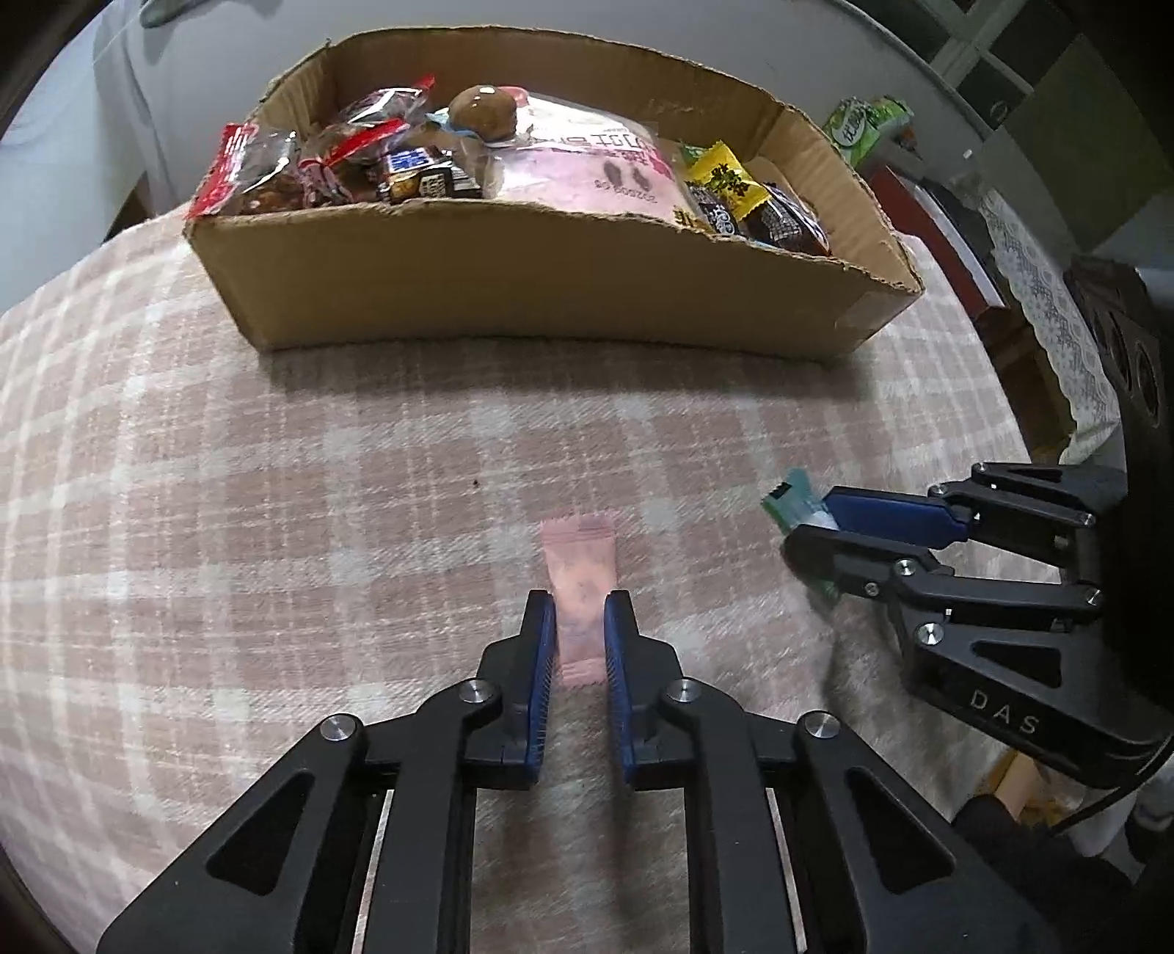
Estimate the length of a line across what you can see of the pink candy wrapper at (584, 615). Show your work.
Physical size ≈ 5.1 cm
Edges: (575, 514), (591, 683)
Size in pixels = √((591 − 575)² + (683 − 514)²) = 170 px
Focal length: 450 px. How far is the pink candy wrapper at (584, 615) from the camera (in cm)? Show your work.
Depth = focal length × physical size ÷ size in pixels = 450 × 5.1 ÷ 170 = 13.5 cm
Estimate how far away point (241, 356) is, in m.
0.125
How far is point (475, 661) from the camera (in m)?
0.118
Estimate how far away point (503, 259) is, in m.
0.106
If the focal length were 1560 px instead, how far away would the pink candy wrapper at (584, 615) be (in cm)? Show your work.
Depth = focal length × physical size ÷ size in pixels = 1560 × 5.1 ÷ 170 = 46.8 cm
